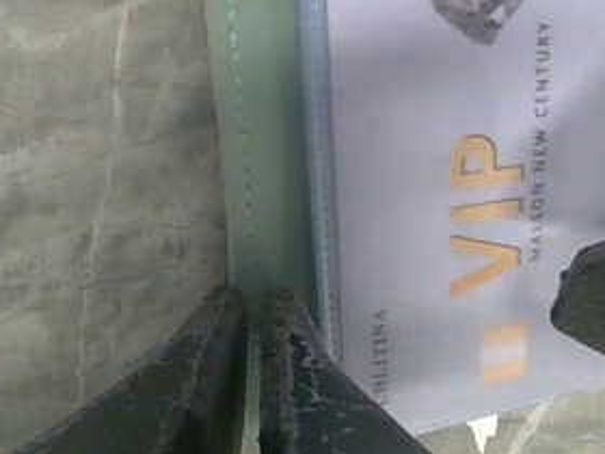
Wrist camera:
1. How far into the scene is point x=340, y=152, counting from the camera? No need to be exact.
The camera is 14 centimeters from point x=340, y=152.
2. Would you say point x=498, y=321 or point x=128, y=83 is farther from the camera?
The farther one is point x=498, y=321.
3. What depth does the camera see point x=286, y=264 at? No need to be exact.
It's 15 centimeters away.
4. Range to the small sage-green folding card holder at x=238, y=98? No need to be exact.
14 centimeters or so.
5. depth from camera for point x=511, y=388
No need to be exact.
It's roughly 17 centimeters from the lens.
6. Is the camera more than 30 centimeters away from point x=7, y=381? Yes or no?
no
7. Along the viewing direction, how far away is point x=284, y=72? No need to be exact.
Maybe 14 centimeters.
